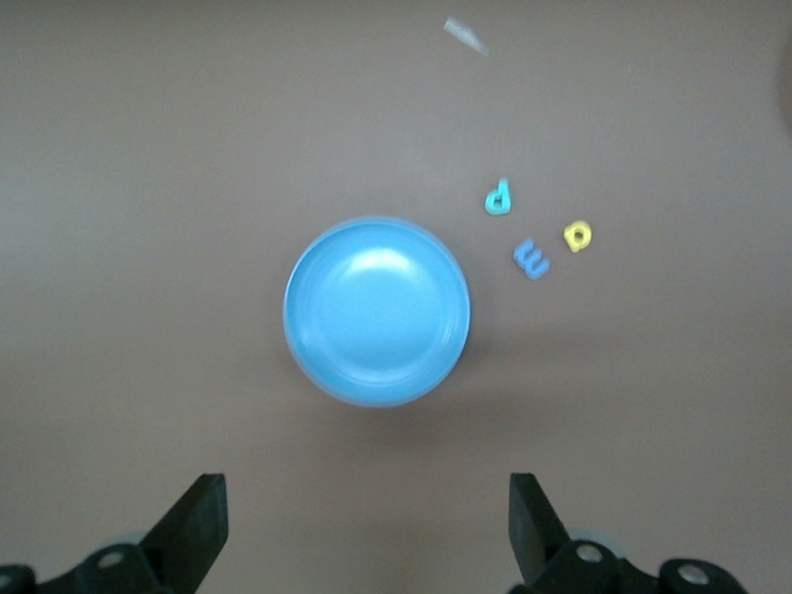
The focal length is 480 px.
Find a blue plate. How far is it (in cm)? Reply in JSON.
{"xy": [378, 300], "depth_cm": 52.2}
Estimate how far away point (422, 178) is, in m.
0.51
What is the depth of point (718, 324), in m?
0.51
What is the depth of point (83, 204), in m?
0.54
